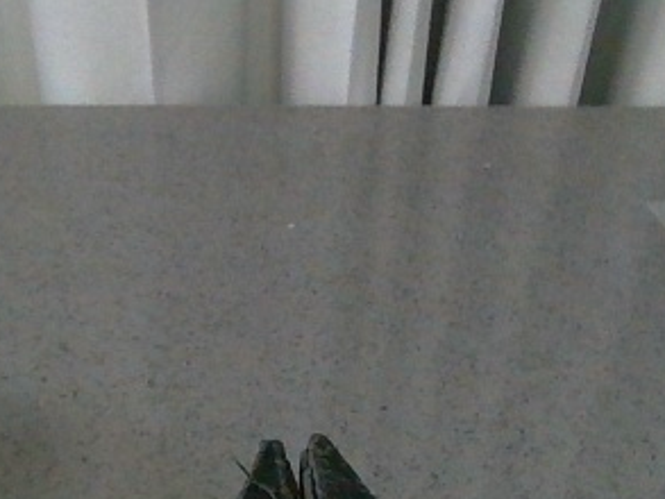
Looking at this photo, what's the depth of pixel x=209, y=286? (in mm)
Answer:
around 478 millimetres
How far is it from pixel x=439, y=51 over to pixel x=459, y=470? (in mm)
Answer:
around 364 millimetres
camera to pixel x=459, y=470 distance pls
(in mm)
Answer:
around 386 millimetres
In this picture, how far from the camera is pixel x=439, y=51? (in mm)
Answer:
around 663 millimetres
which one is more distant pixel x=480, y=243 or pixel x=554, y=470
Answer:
pixel x=480, y=243
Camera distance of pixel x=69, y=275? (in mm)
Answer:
around 478 millimetres
